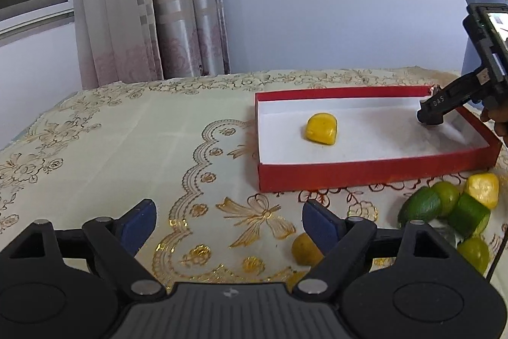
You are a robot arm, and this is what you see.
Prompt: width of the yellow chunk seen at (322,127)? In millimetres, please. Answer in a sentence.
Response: Side to side, the width of the yellow chunk seen at (322,127) is about 39mm.

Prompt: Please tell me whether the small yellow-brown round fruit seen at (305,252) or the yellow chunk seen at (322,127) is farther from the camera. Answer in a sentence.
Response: Measured from the camera, the farther of the small yellow-brown round fruit seen at (305,252) and the yellow chunk seen at (322,127) is the yellow chunk.

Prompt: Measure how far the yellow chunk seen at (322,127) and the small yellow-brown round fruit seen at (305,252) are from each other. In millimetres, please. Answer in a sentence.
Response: Going straight from the yellow chunk seen at (322,127) to the small yellow-brown round fruit seen at (305,252) covers 181mm.

